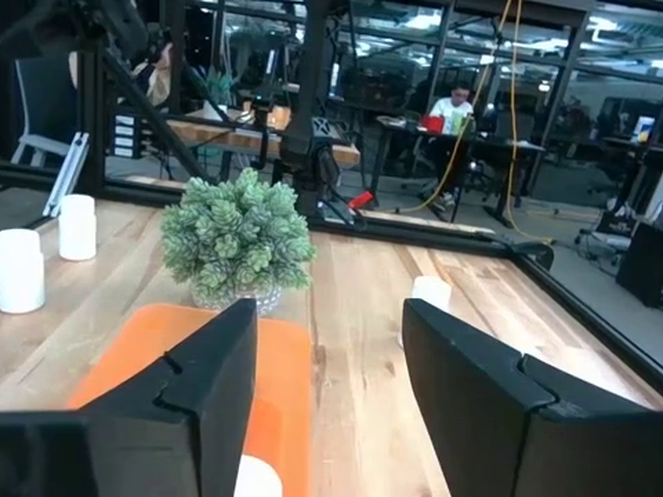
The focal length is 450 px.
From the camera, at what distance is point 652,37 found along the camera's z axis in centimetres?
433.3

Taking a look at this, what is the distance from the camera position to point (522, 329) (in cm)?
55.9

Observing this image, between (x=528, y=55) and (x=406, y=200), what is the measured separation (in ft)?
6.012

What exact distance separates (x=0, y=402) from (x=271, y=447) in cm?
19.2

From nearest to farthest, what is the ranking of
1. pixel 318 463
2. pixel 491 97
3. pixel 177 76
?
pixel 318 463, pixel 177 76, pixel 491 97

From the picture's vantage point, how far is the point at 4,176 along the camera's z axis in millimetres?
716

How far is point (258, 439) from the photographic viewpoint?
314 millimetres

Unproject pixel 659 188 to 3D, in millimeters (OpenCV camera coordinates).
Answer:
(2622, -482, 3791)

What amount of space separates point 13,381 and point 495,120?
4.521m

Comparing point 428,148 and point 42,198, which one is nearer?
point 42,198

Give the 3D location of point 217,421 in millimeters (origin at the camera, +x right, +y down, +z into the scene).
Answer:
(-18, 27, 68)

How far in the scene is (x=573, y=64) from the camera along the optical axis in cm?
438.6

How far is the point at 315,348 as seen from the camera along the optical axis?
0.435 metres

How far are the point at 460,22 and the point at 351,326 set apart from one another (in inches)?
172.61

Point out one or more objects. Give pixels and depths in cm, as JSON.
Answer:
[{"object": "basket", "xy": [285, 380], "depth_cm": 36.7}]

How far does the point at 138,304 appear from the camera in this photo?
0.449 m

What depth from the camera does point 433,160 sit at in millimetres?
4149

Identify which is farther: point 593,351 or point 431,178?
point 431,178
